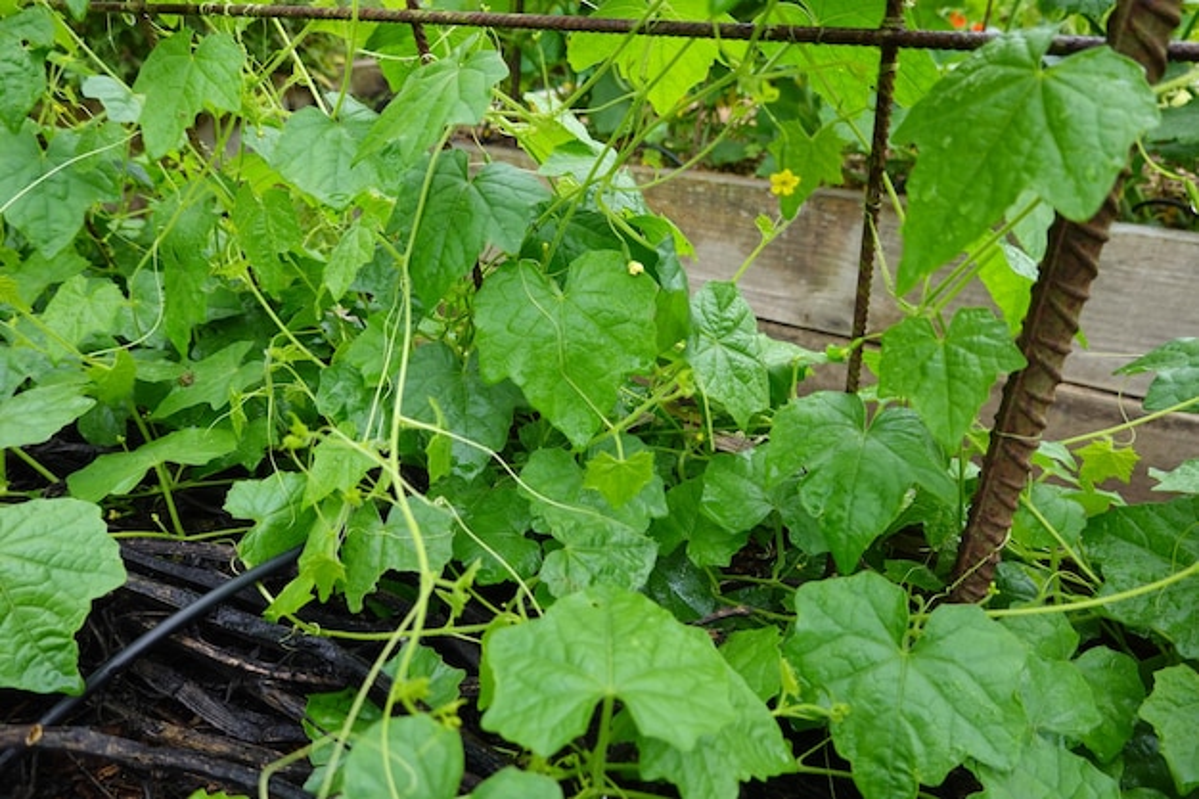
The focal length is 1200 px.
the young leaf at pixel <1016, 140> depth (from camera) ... 47 centimetres
